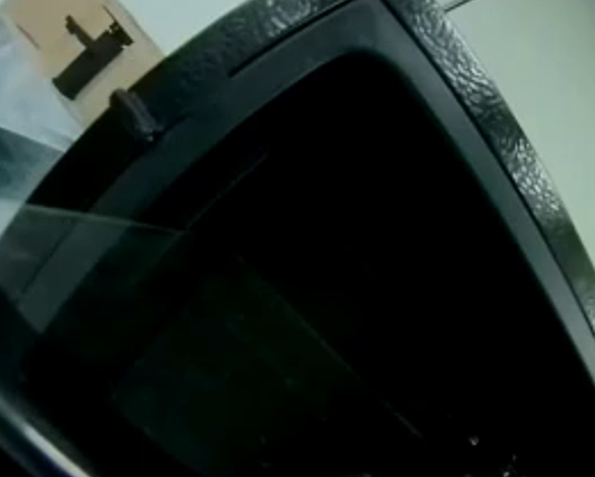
(1) Tell me how far into the scene the spot at [181, 108] sits, measured from the camera.
1. 1.2 inches
2. 4.5 inches
3. 2.3 inches
Solution: 2. 4.5 inches
(2) What depth would a depth sensor at the camera report for the spot at [573, 67]?
1. 69.7 inches
2. 237.3 inches
3. 128.6 inches
4. 37.8 inches
Solution: 4. 37.8 inches
(3) Of the spot at [229, 67] and the spot at [545, 71], which is a longer way from the camera?
1. the spot at [545, 71]
2. the spot at [229, 67]
Solution: 1. the spot at [545, 71]
(4) For this image, is the spot at [425, 78] less than 7 inches away from the camera?
1. No
2. Yes
Solution: 2. Yes
(5) Guess how far the spot at [477, 110] is from the lens.
1. 4.6 inches
2. 2.6 inches
Solution: 1. 4.6 inches
(6) What's the camera's distance to the spot at [119, 174]?
1. 17.2 inches
2. 4.5 inches
3. 8.8 inches
4. 33.7 inches
Solution: 2. 4.5 inches
(7) Please determine how far apart the spot at [229, 67] and the spot at [477, 110] are.
1. 3.5 inches
2. 2.2 inches
3. 1.4 inches
Solution: 1. 3.5 inches
